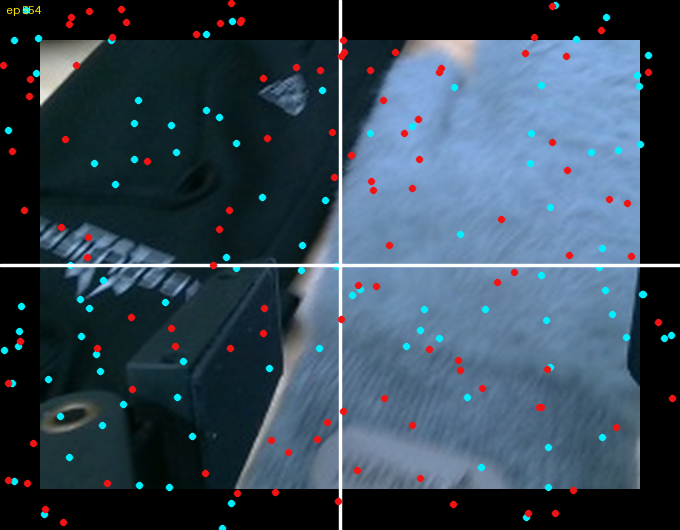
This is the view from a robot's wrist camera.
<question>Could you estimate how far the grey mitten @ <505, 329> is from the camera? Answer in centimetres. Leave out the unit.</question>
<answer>12.5</answer>
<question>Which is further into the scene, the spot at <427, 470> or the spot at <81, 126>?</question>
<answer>spot at <81, 126></answer>
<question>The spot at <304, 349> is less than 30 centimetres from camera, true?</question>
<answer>yes</answer>
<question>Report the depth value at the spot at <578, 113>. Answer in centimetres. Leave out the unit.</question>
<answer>16.3</answer>
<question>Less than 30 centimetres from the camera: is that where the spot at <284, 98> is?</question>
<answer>yes</answer>
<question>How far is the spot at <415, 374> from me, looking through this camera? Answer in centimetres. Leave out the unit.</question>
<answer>12.3</answer>
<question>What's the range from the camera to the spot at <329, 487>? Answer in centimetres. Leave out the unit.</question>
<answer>10.7</answer>
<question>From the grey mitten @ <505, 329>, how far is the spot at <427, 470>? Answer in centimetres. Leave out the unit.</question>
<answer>3.9</answer>
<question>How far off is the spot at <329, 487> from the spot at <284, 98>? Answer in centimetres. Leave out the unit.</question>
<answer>12.1</answer>
